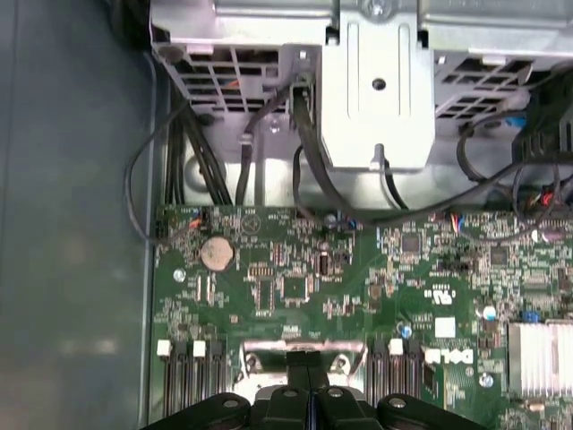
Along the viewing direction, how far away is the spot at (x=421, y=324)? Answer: 22.5 centimetres
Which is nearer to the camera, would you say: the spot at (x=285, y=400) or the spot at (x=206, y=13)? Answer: the spot at (x=285, y=400)
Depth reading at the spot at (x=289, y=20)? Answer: 15.2 centimetres
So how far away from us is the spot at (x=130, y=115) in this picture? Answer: 18.8 centimetres
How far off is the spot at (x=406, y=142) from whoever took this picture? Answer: 14.8 centimetres
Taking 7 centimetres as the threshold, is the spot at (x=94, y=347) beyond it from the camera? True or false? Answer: true
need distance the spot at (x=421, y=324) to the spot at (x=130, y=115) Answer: 21.2 centimetres
